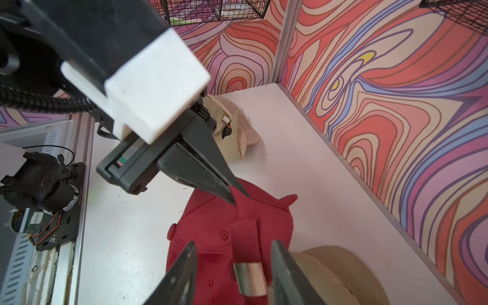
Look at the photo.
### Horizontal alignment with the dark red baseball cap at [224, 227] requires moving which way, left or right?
For the dark red baseball cap at [224, 227], it's left.

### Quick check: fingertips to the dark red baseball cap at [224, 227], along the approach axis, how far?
The dark red baseball cap at [224, 227]: 1.8 inches.

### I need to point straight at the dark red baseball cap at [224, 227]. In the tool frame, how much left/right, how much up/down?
The sideways and vertical offset from the gripper's axis to the dark red baseball cap at [224, 227] is 0.4 inches to the left and 1.4 inches down.

